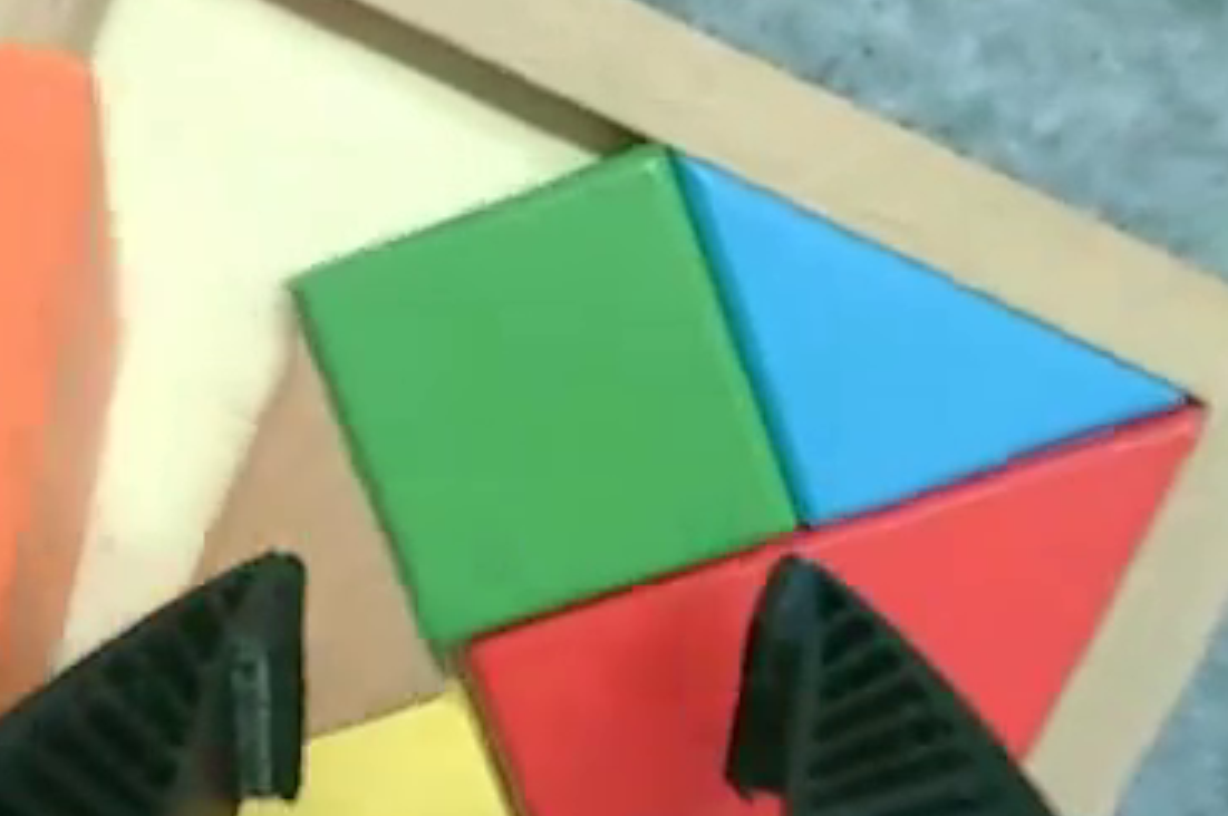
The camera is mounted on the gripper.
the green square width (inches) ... 1.3
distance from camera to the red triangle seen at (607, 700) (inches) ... 5.3
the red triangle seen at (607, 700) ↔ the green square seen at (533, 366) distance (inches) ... 1.2
